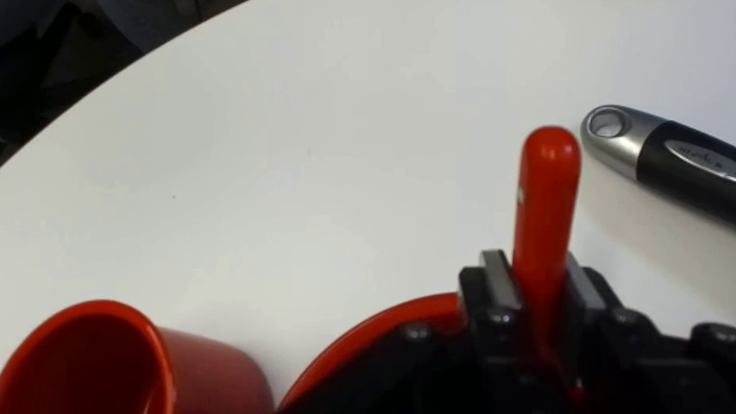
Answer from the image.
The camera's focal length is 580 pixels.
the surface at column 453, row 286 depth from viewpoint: 26.9 centimetres
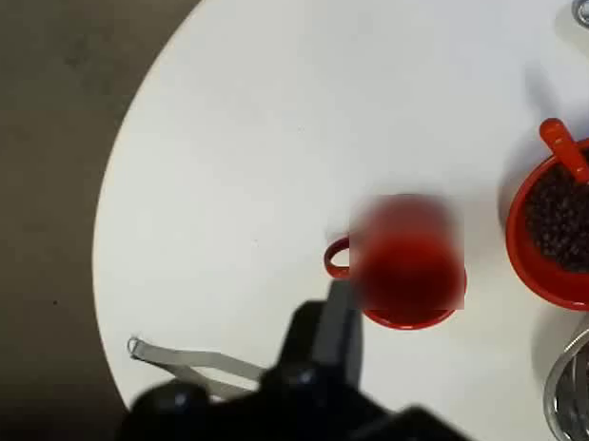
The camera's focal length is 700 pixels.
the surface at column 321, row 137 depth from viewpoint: 58.1 centimetres
